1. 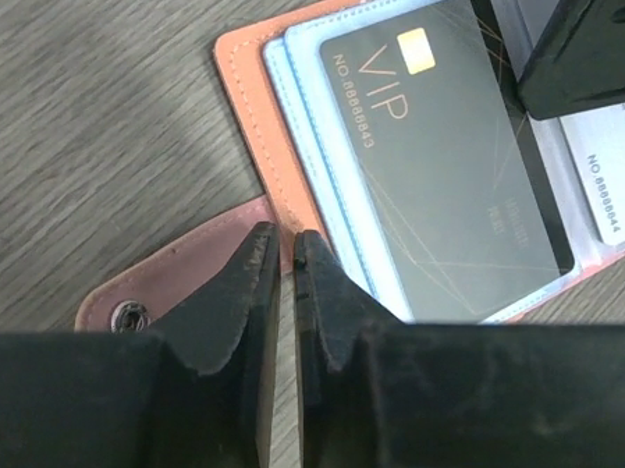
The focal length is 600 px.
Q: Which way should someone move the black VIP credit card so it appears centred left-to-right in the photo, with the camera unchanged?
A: Left
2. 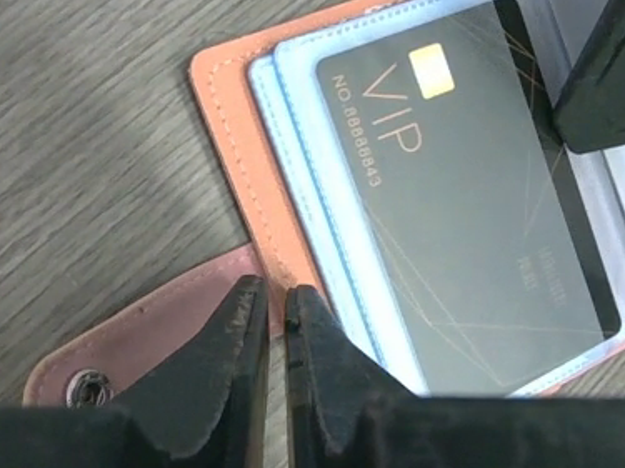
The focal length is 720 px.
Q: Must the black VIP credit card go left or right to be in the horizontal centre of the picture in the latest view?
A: Left
